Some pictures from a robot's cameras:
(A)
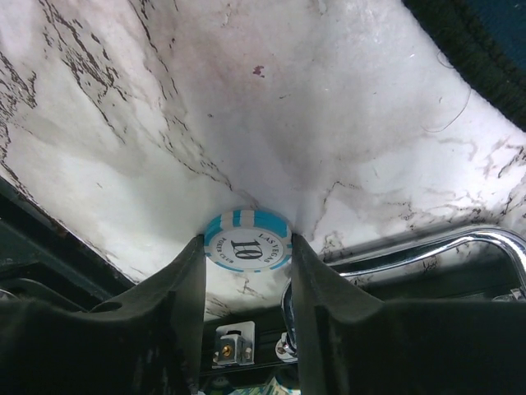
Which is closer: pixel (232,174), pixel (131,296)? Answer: Pixel (131,296).
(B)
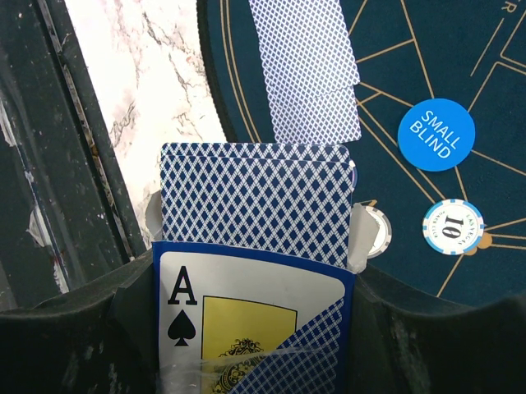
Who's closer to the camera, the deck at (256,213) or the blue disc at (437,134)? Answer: The deck.
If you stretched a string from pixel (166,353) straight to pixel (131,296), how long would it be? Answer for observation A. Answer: Approx. 1 inch.
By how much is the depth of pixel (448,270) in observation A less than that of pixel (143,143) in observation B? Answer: 4 inches.
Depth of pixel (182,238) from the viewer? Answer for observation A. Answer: Approx. 6 inches.
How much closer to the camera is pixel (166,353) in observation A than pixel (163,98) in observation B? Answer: 8 inches.
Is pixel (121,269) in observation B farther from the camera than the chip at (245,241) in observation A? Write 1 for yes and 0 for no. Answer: 0
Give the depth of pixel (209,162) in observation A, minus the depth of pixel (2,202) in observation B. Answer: -7 inches.
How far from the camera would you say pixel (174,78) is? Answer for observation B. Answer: Approx. 10 inches.
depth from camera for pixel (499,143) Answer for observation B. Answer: Approx. 9 inches.
